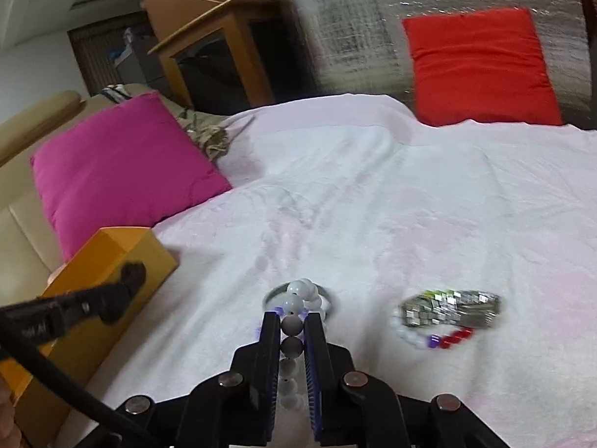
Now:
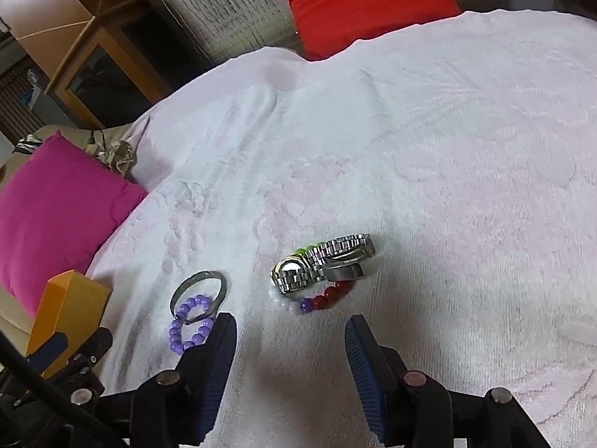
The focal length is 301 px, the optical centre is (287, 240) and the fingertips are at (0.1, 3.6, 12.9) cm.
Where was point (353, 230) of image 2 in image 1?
[480, 288]
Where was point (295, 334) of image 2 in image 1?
[414, 365]
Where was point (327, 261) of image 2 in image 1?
[459, 307]
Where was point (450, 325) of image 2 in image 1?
[549, 382]
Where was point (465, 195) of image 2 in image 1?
[567, 284]
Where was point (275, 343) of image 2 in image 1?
[391, 368]
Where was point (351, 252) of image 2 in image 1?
[483, 306]
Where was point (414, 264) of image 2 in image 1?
[527, 328]
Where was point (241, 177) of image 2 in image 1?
[359, 207]
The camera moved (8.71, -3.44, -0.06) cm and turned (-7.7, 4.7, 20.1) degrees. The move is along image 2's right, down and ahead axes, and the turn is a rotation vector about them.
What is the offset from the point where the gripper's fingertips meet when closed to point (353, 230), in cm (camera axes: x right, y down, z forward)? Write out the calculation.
Same point in image 1: (480, 288)
Lens distortion: too large to triangulate
Depth ≈ 21.7 cm
Right of the camera = (x - centre x) · depth / focal length = (353 - 287) · 21.7 / 301 = 4.8 cm
Down from the camera = (y - centre y) · depth / focal length = (230 - 240) · 21.7 / 301 = -0.7 cm
Offset = (right, down, depth) - fingertips = (4.8, -0.7, 21.7) - (0.1, 3.6, 12.9) = (4.7, -4.3, 8.8) cm
Between the fingers? no
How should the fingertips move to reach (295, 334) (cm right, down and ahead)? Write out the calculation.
Same point in image 1: (414, 365)
Lens distortion: too large to triangulate
Depth ≈ 19.5 cm
Right of the camera ≈ 0.5 cm
Down from the camera ≈ 6.3 cm
Offset = (right, down, depth) - fingertips = (0.5, 6.3, 19.5) - (0.1, 3.6, 12.9) = (0.4, 2.7, 6.6) cm
Between the fingers? no
